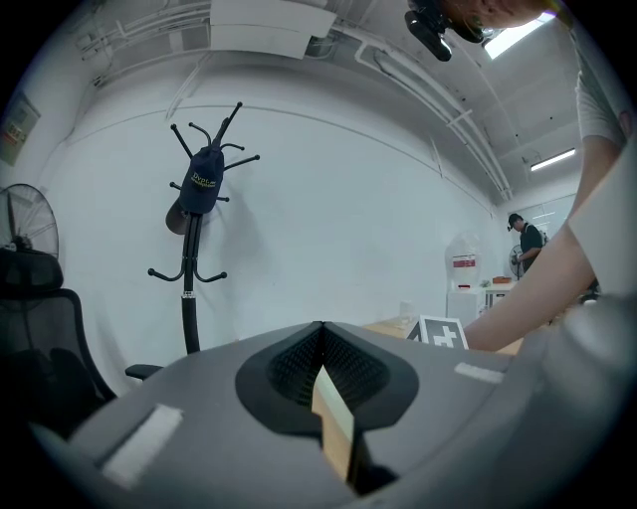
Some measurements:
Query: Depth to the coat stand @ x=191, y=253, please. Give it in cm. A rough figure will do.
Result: It's about 40 centimetres away.
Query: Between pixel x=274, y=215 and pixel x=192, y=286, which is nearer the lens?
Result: Should be pixel x=192, y=286.
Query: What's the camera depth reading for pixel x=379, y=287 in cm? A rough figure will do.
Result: Maybe 84 centimetres.
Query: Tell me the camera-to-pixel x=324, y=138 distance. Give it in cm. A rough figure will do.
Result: 86 centimetres from the camera.
